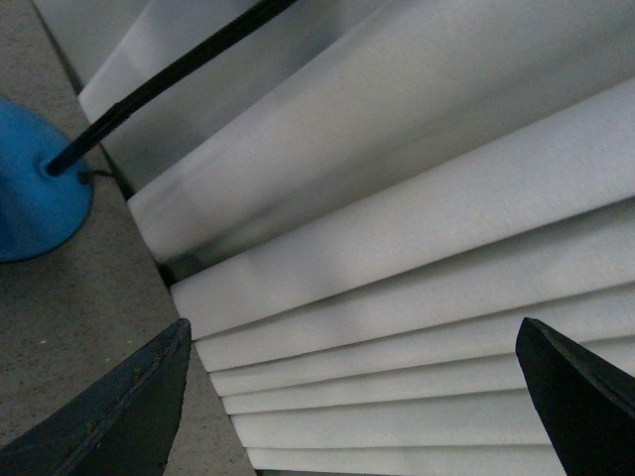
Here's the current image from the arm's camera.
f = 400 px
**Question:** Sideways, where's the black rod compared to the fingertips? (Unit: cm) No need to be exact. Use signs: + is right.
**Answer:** -15

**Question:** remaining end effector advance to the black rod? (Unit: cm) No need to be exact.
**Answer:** 19

